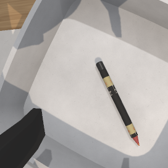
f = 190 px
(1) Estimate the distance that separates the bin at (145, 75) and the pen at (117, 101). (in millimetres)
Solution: 47 mm
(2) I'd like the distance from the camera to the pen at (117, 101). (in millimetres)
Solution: 218 mm
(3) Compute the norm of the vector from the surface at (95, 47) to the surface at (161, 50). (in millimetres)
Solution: 82 mm
